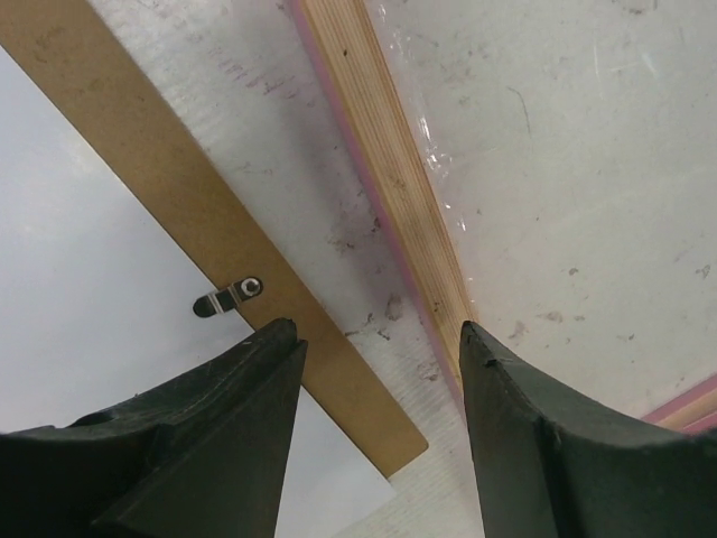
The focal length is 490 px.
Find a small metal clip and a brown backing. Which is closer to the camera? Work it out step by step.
Small metal clip: at (223, 299), depth ≈ 15.8 cm
Brown backing: at (55, 36), depth ≈ 12.4 cm
Depths: 12.4 < 15.8
Closer to the camera: brown backing
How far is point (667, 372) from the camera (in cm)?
23.3
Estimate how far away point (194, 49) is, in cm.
13.5
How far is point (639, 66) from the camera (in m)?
0.176
